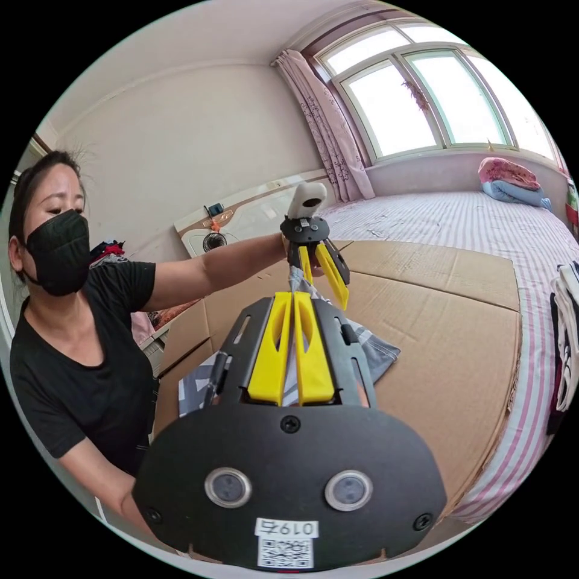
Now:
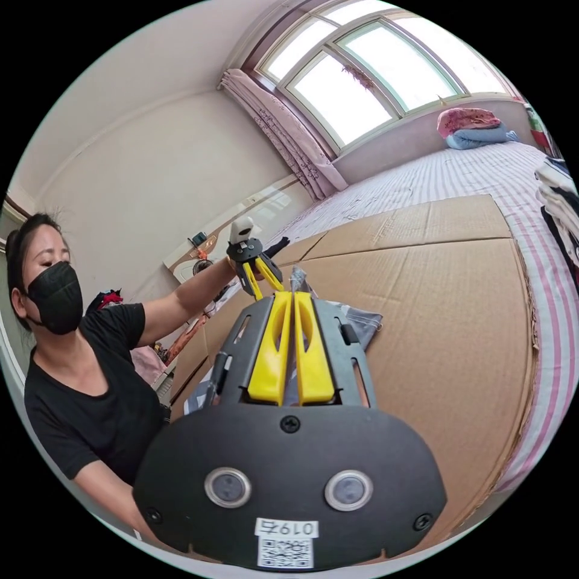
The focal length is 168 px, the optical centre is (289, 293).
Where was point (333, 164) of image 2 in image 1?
[366, 171]
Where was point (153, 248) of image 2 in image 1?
[166, 208]
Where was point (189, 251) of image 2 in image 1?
[202, 220]
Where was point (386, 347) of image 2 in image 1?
[398, 379]
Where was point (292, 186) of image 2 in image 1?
[320, 181]
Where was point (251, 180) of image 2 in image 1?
[282, 164]
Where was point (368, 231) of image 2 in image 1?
[393, 257]
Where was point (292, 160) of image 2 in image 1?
[327, 155]
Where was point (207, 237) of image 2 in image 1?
[223, 210]
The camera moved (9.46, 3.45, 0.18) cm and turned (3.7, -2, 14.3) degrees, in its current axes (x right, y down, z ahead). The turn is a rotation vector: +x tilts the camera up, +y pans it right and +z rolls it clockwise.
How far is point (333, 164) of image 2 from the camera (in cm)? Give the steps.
Same point in image 1: (366, 171)
Lens distortion: too large to triangulate
Estimated depth ≈ 226.3 cm
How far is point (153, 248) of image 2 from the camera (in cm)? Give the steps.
Same point in image 1: (166, 208)
Lens distortion: too large to triangulate
Estimated depth ≈ 170.1 cm
